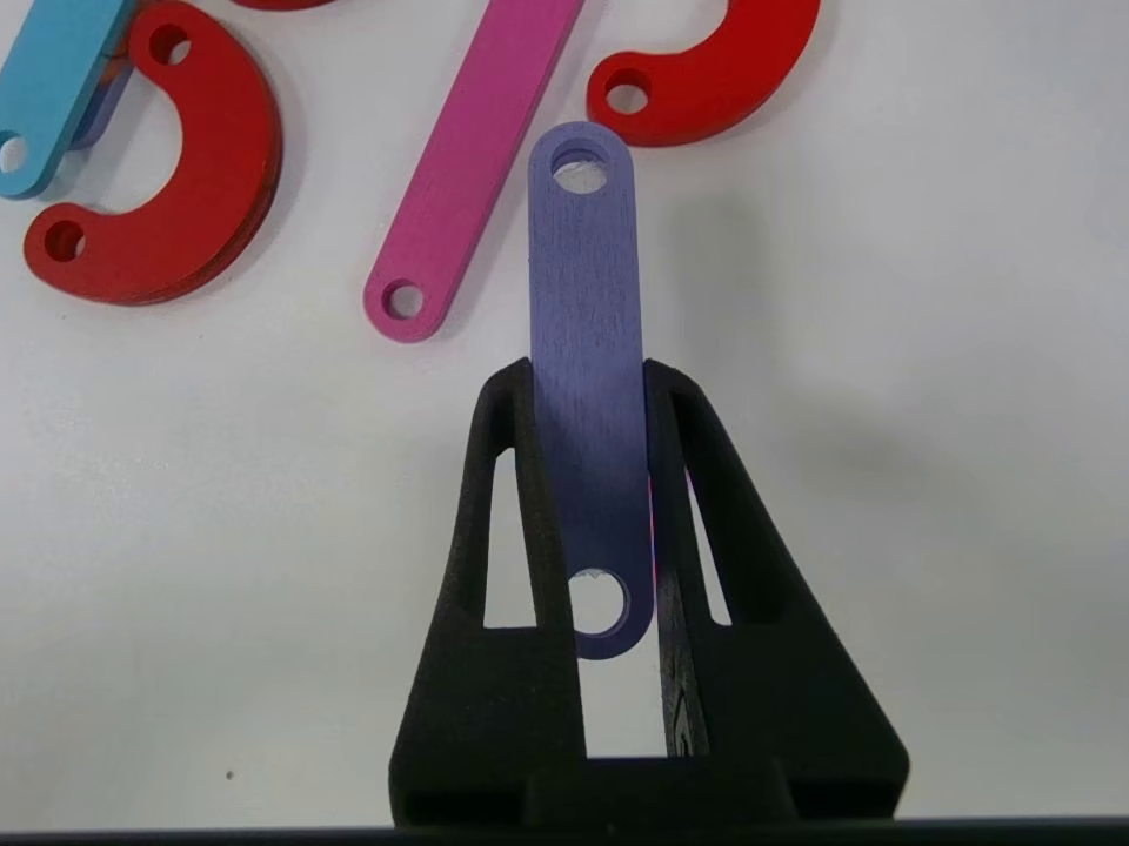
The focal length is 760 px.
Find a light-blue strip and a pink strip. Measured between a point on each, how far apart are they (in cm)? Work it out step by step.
Light-blue strip: at (45, 94), depth ≈ 16.9 cm
Pink strip: at (468, 166), depth ≈ 16.7 cm
Difference in the image plane ≈ 9.7 cm
Depth difference = 16.9 - 16.7 = 0.2 cm
Distance = √(difference in the image plane² + depth difference²) = √(9.7² + 0.2²) = 9.7 cm
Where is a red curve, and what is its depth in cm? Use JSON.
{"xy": [709, 71], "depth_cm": 16.5}
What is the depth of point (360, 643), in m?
0.17
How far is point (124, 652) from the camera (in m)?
0.17
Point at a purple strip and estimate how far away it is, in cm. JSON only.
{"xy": [583, 295], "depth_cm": 12.2}
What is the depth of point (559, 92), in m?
0.17
